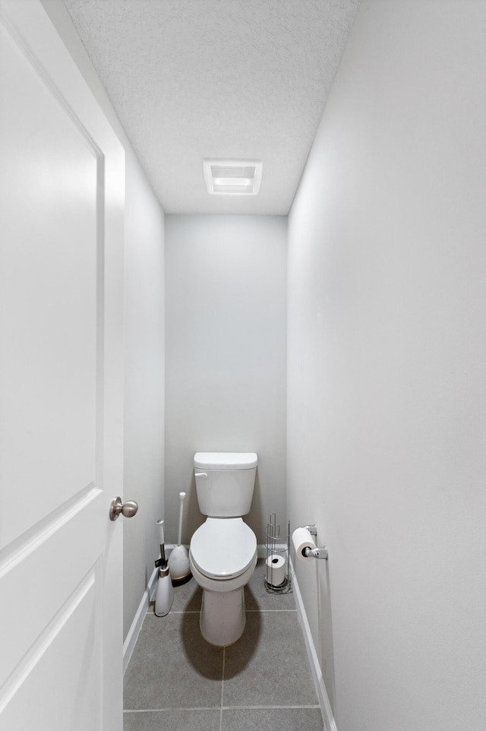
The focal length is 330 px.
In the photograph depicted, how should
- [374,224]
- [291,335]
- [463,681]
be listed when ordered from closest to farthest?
[463,681]
[374,224]
[291,335]

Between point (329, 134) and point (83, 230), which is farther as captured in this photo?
point (329, 134)

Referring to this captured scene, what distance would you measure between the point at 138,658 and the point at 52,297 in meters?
1.71

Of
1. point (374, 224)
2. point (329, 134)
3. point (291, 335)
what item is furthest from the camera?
point (291, 335)

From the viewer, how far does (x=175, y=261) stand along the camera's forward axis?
7.59ft

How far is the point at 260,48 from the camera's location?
1096 millimetres

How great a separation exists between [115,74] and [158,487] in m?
2.06

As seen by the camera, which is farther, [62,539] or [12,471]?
[62,539]

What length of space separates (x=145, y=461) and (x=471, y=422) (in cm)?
166

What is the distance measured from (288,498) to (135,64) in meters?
2.31

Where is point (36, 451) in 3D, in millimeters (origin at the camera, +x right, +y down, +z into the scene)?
(-388, 162, 627)

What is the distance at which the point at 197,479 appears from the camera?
7.16 ft

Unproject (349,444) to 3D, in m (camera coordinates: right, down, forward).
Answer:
(0.33, 0.24, 1.03)

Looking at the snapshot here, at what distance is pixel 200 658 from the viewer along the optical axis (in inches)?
60.1

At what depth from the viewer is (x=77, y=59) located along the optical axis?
1053 mm

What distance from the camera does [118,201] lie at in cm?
101

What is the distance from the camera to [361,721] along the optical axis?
0.90 metres

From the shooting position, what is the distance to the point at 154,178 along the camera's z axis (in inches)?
73.7

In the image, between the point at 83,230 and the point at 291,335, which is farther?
the point at 291,335

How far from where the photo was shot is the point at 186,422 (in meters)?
2.33

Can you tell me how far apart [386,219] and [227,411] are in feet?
5.72

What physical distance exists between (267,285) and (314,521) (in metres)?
1.52

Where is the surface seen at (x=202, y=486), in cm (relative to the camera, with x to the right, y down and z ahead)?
(-26, 78, 216)
